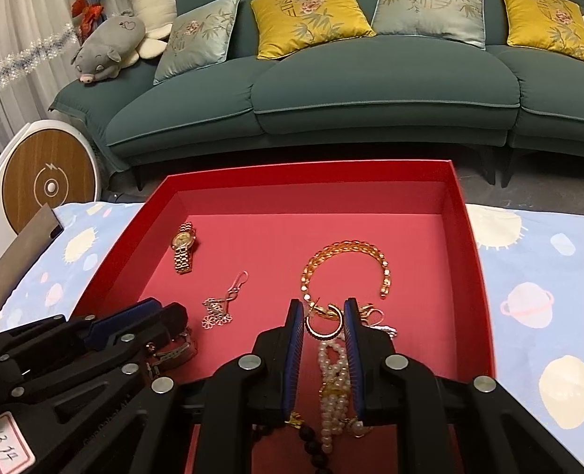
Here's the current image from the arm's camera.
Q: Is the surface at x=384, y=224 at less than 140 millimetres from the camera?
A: Nope.
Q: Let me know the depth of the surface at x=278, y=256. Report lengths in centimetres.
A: 21.4 centimetres.
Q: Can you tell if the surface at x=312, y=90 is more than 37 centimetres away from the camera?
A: Yep.
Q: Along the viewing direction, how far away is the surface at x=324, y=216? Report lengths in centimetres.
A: 23.0 centimetres.
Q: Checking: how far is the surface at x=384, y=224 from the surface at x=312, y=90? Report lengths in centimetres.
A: 56.5 centimetres.
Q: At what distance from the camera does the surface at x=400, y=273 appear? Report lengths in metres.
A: 0.177 metres.
